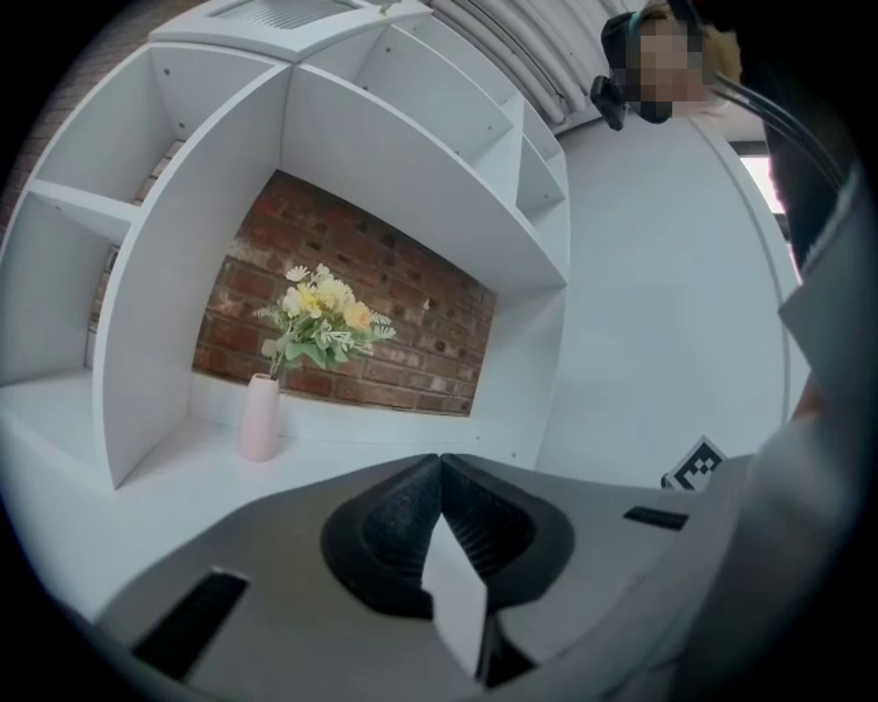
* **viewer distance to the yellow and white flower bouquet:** 26 centimetres.
